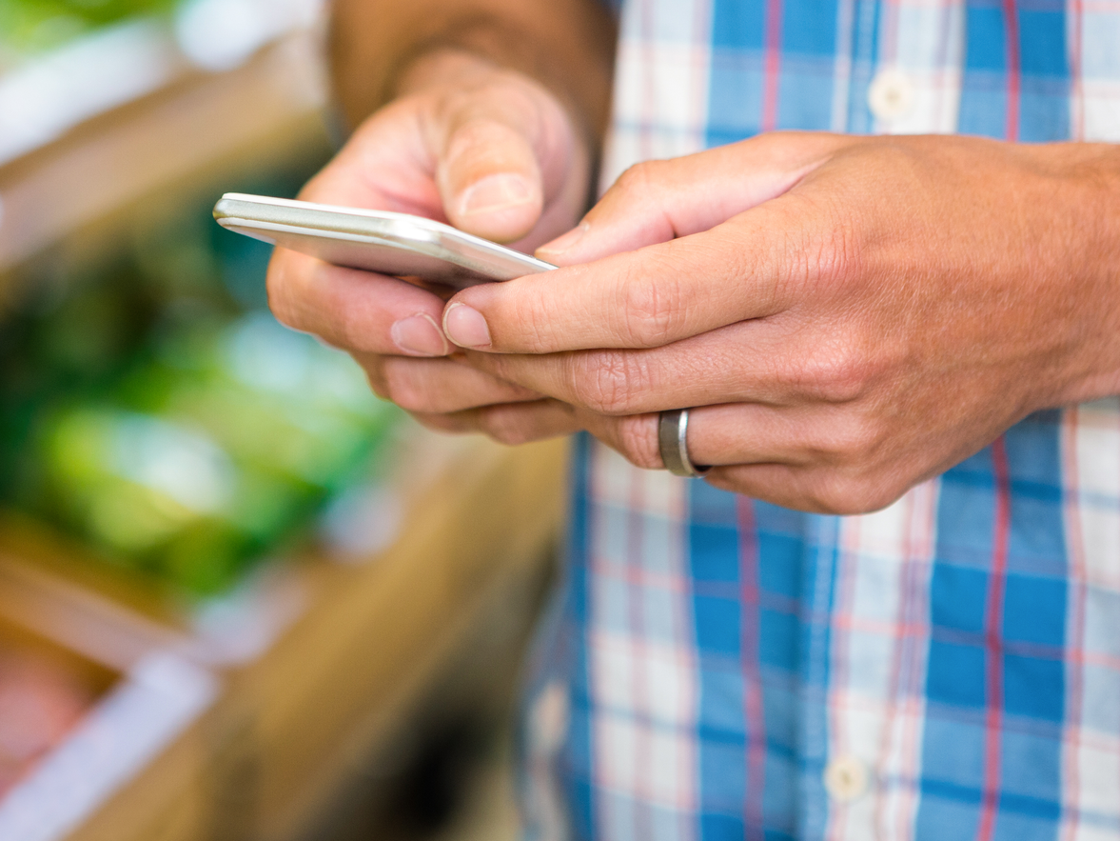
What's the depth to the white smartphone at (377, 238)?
The camera is 0.572 metres from the white smartphone at (377, 238).
